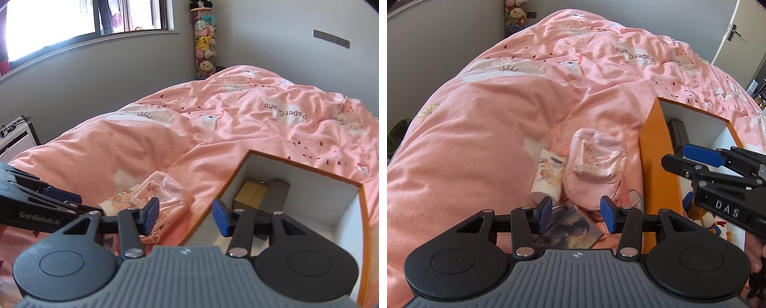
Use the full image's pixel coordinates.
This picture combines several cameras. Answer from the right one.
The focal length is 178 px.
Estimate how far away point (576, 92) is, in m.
0.38
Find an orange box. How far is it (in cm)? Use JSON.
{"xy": [655, 151], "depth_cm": 27.1}
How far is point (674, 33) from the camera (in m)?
1.39
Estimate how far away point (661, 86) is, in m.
0.46
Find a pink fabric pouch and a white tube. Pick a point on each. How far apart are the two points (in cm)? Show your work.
Pink fabric pouch: pixel (595, 165), depth ≈ 25.1 cm
White tube: pixel (549, 177), depth ≈ 25.2 cm
Offset across the image ≈ 6.8 cm
Depth offset = 25.2 − 25.1 = 0.1 cm
Distance = √(offset across the image² + depth offset²) = √(6.8² + 0.1²) = 6.8 cm
